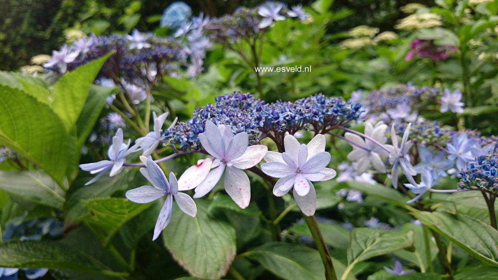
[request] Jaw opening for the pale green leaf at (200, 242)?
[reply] about 4.2 centimeters
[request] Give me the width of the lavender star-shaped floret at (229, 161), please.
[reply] about 3.6 centimeters
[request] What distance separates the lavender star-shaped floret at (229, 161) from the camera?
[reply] about 19.9 centimeters
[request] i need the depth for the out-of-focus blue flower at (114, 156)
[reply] about 22.7 centimeters
